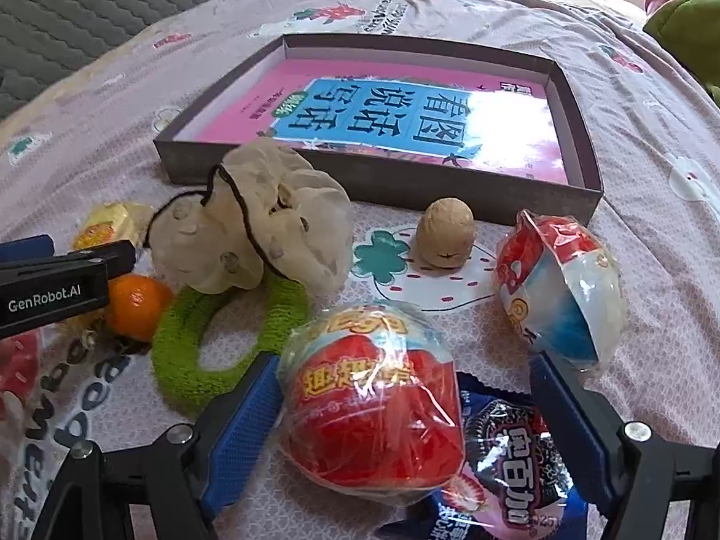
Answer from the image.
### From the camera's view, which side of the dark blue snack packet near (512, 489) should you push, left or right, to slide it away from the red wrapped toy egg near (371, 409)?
left

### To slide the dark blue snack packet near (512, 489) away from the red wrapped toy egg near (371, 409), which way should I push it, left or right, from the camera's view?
right

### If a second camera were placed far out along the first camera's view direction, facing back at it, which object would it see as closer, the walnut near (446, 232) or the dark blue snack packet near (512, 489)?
the walnut

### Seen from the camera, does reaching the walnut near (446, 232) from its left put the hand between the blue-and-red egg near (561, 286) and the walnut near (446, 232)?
no

